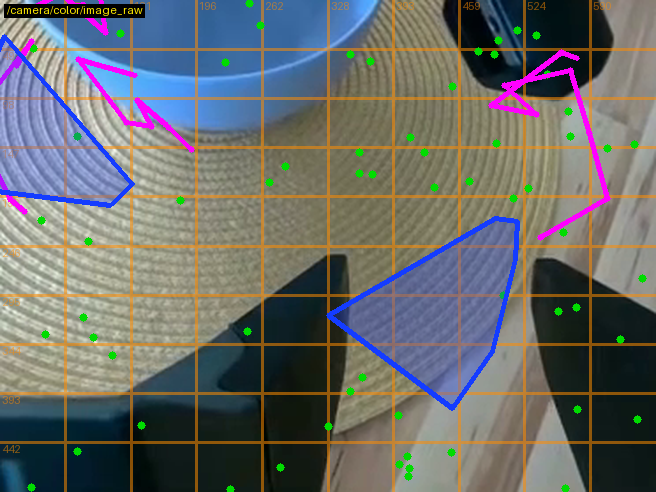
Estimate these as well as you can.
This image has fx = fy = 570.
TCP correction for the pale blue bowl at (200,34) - 11.5 cm left / 3.0 cm up
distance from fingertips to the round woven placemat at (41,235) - 21.7 cm
